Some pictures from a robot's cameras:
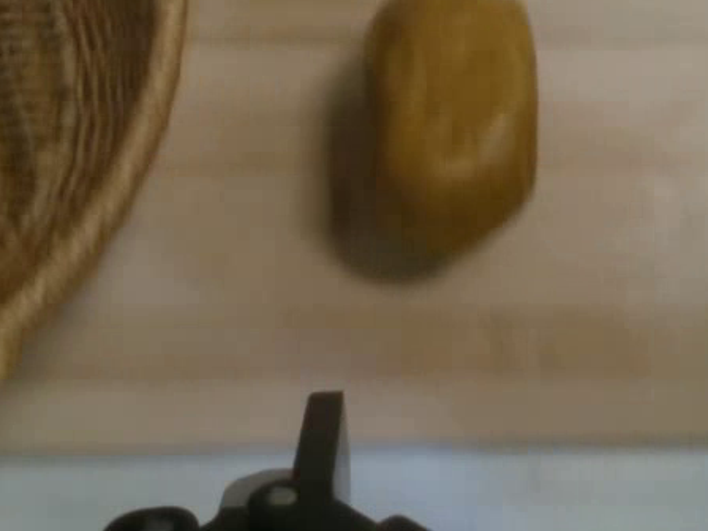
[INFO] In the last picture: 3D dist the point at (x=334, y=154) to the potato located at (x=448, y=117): 0.060 m.
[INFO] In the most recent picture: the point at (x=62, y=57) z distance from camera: 0.330 m.
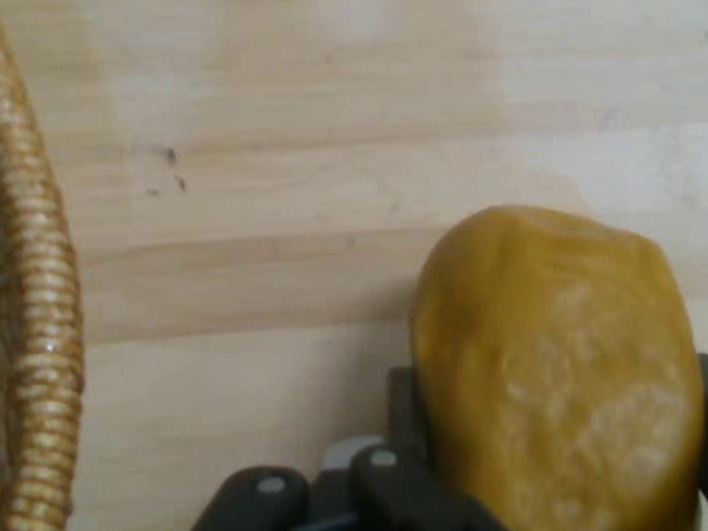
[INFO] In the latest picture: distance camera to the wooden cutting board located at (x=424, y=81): 0.257 m.
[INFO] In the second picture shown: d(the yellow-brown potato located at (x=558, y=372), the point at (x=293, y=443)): 0.092 m.
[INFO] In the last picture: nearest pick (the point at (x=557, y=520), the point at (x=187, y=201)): The point at (x=557, y=520).
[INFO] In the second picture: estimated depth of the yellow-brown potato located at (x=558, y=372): 0.154 m.
